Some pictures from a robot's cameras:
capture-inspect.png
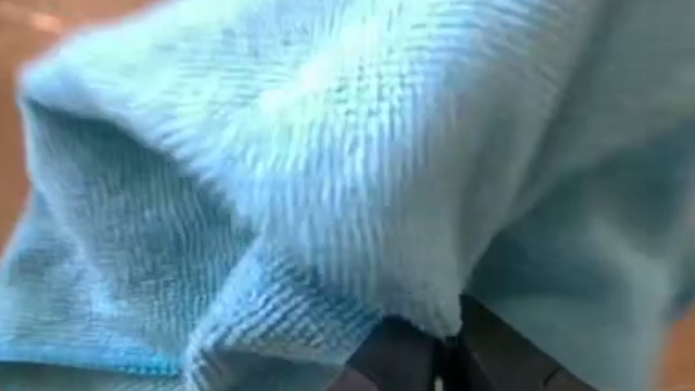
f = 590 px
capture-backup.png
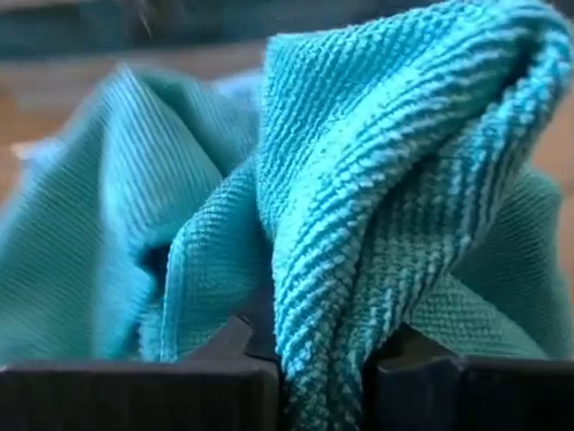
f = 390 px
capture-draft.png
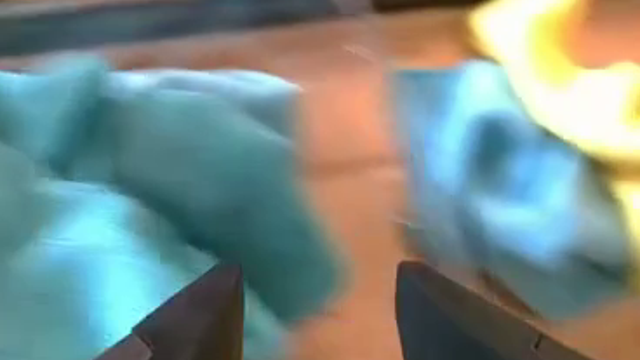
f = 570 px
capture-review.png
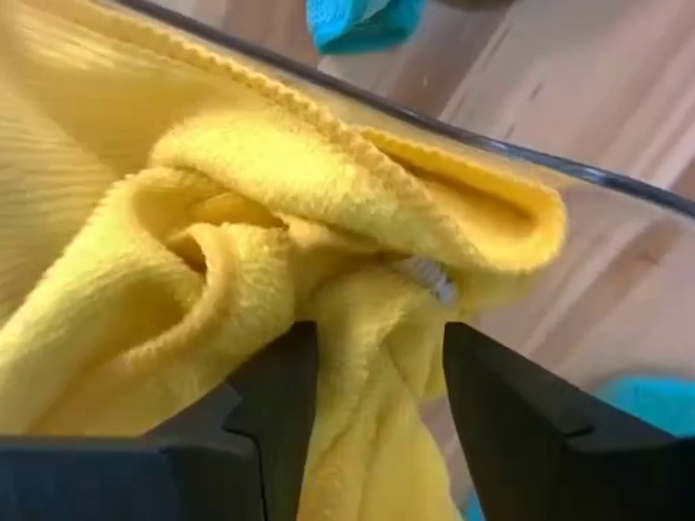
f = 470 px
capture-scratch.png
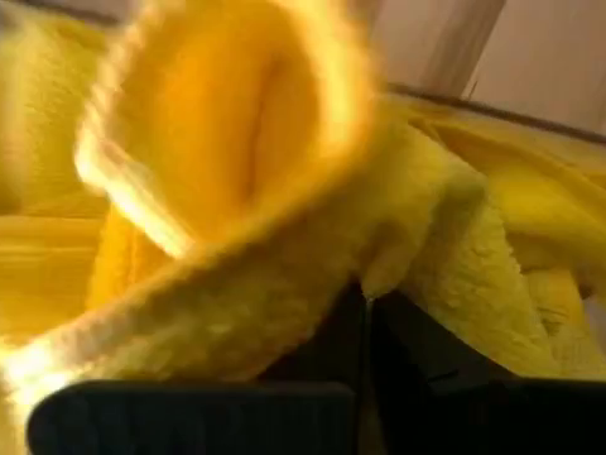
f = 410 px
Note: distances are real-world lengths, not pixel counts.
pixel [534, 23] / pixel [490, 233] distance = 11 cm
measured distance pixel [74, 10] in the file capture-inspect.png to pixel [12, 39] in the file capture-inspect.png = 2 cm
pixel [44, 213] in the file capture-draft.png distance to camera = 19 cm
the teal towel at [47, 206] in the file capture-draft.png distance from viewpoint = 19 cm
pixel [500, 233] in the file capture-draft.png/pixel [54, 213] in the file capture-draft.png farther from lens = pixel [500, 233] in the file capture-draft.png
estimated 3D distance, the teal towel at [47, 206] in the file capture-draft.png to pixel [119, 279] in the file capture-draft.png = 4 cm
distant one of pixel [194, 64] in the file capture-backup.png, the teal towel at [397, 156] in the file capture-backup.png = pixel [194, 64] in the file capture-backup.png
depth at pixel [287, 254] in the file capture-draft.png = 23 cm
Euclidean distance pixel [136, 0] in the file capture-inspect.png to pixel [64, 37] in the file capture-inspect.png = 2 cm
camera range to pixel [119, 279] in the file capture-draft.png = 18 cm
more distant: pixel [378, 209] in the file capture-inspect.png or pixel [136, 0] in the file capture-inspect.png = pixel [136, 0] in the file capture-inspect.png
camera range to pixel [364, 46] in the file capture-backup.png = 8 cm
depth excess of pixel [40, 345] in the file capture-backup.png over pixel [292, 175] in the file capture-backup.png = 4 cm
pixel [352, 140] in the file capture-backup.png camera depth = 7 cm
